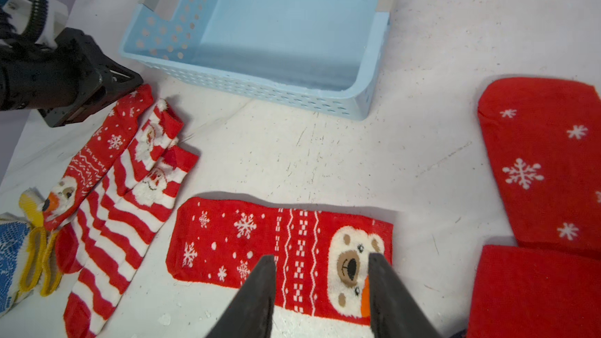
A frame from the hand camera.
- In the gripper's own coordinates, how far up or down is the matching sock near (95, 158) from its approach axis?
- 10.0 centimetres down
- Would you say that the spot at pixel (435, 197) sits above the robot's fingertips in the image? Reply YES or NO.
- YES
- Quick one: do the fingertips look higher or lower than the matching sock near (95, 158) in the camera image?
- lower
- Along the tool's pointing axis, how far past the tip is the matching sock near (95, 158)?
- about 23.5 centimetres
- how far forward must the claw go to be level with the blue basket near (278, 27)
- about 27.5 centimetres
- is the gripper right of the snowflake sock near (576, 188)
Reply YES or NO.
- NO
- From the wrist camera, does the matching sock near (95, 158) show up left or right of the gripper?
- left
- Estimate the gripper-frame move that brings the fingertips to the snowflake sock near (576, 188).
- 18.8 centimetres right / 2.2 centimetres down / 7.6 centimetres forward
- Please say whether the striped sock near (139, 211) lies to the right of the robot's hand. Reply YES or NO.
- NO
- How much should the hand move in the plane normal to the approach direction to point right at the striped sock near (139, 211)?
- 22.9 centimetres left / 12.6 centimetres down
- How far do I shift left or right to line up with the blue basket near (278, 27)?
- 5.7 centimetres left
